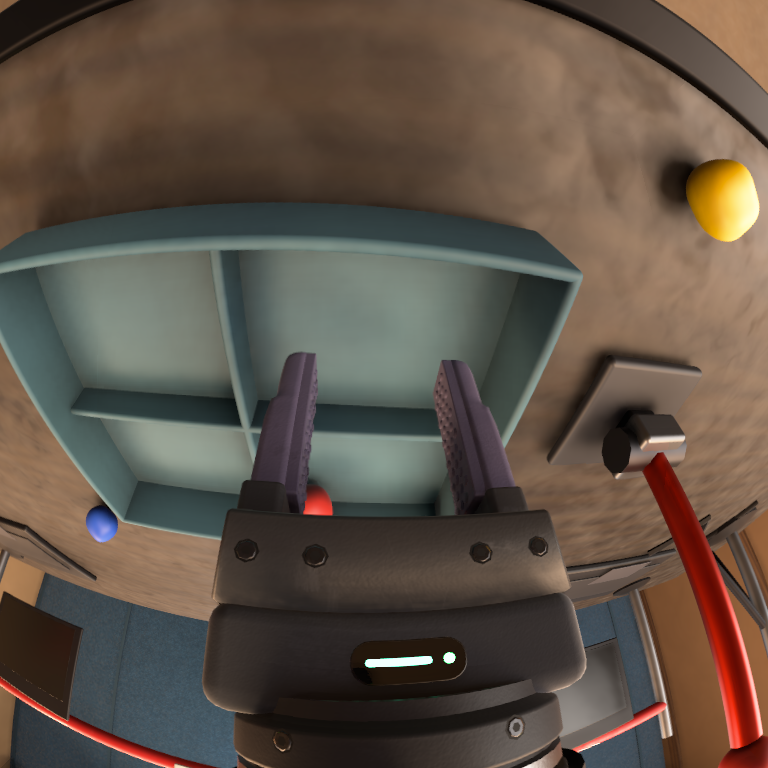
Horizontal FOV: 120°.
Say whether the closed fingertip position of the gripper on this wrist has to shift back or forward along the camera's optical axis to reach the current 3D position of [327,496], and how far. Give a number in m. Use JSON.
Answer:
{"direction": "forward", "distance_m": 0.110}

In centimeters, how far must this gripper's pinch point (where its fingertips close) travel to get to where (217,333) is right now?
8.9

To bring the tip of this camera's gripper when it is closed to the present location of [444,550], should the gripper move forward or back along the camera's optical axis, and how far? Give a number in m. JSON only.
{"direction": "back", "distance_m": 0.066}

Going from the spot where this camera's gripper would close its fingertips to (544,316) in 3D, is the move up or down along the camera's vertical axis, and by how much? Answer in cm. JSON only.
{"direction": "up", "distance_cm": 2.2}

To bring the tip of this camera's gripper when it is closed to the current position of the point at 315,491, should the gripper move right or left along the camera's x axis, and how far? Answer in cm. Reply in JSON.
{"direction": "left", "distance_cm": 4.3}

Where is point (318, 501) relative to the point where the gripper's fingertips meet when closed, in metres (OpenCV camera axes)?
(-0.040, 0.080, 0.097)

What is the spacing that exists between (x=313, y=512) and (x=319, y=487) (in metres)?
0.023

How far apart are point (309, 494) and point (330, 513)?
0.069ft

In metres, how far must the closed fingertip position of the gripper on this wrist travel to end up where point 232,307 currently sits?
0.067

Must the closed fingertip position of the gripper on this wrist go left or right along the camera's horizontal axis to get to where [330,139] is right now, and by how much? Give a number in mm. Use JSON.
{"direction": "left", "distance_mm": 18}

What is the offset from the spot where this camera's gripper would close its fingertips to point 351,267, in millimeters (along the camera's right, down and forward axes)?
(-11, -45, 17)

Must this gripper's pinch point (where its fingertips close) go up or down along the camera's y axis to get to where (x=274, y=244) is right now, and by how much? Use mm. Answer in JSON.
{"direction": "up", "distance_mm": 37}

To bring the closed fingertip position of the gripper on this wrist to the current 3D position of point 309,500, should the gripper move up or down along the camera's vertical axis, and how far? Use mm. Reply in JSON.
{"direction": "down", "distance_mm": 79}

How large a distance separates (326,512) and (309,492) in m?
0.017

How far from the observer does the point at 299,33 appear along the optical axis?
87mm

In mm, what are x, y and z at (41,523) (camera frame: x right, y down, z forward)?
(-567, 231, 383)

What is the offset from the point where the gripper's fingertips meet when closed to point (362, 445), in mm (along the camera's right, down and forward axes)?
(-11, 42, 95)

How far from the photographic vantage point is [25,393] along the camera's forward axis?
0.196m

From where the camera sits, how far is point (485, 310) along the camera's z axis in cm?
16.3

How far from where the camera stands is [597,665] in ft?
1.782
